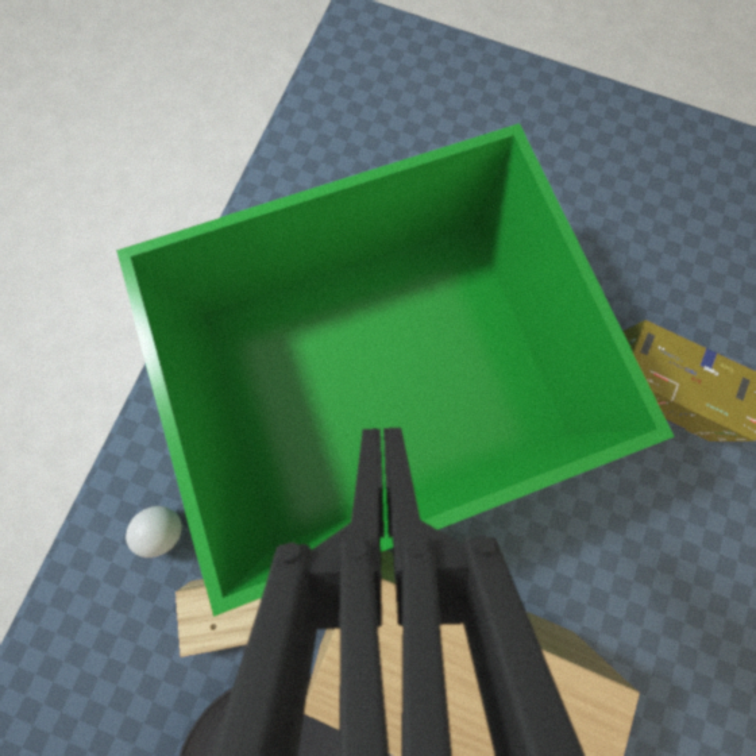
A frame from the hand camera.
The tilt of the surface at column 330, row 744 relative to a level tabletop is 0°.
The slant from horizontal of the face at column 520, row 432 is 0°.
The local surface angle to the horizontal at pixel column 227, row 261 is 90°.
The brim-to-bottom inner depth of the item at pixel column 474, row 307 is 11cm.
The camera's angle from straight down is 10°.
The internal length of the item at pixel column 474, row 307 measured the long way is 28cm.
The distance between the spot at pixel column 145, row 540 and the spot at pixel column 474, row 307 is 35cm.
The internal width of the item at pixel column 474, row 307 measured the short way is 22cm.
